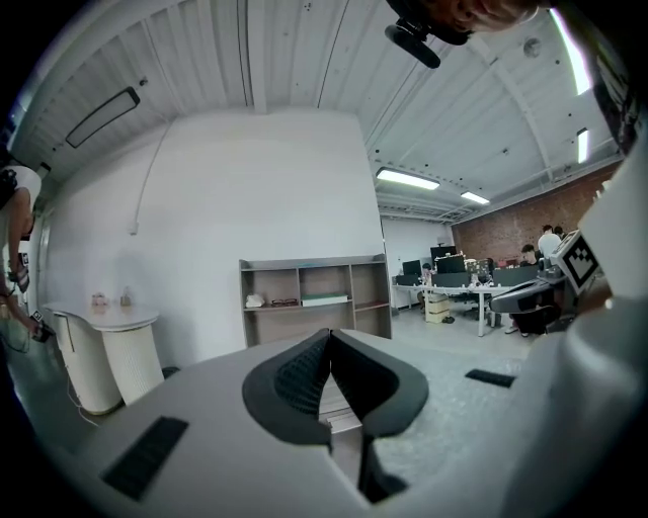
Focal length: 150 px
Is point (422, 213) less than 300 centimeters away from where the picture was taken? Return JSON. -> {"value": false}
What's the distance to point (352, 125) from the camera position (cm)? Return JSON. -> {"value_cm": 122.2}
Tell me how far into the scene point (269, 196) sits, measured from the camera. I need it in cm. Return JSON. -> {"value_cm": 95.6}
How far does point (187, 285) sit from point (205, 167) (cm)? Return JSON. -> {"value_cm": 86.5}
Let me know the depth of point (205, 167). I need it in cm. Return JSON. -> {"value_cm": 87.0}
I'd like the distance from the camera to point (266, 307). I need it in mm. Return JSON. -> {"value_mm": 770}
